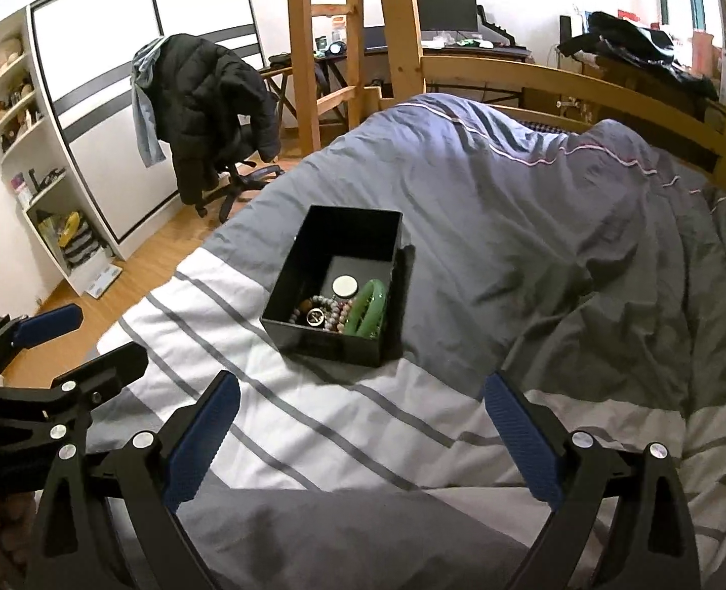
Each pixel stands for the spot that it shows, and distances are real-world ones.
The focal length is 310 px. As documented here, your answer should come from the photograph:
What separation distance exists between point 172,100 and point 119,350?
141.1cm

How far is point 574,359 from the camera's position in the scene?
257mm

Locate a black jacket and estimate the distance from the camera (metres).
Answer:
(211, 99), 1.004 metres

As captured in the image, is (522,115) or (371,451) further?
(522,115)

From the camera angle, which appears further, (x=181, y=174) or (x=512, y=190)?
(x=181, y=174)

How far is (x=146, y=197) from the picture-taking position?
163.0 cm

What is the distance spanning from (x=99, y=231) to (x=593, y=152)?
235.7 centimetres

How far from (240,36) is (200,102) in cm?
148.6

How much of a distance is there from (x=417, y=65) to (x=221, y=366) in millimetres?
896

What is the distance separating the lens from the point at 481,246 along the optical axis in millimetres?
389

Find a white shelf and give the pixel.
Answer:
(25, 140)

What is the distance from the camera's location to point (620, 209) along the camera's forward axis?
0.347m

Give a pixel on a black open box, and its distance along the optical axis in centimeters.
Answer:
(292,287), 35.6 centimeters

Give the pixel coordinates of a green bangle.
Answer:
(371, 308)

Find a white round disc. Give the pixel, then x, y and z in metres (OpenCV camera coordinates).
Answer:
(345, 285), at (-0.021, -0.011, 0.386)

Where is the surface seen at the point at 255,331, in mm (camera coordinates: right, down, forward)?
(-126, 43, 351)

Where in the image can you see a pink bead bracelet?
(330, 312)

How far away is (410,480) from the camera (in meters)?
0.235

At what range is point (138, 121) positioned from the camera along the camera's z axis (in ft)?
3.280

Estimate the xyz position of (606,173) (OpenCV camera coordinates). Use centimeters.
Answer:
(43.3, -21.3, 39.9)

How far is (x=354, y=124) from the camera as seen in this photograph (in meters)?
0.909

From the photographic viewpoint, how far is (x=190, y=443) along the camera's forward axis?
7.5 cm

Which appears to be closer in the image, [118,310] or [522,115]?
[522,115]
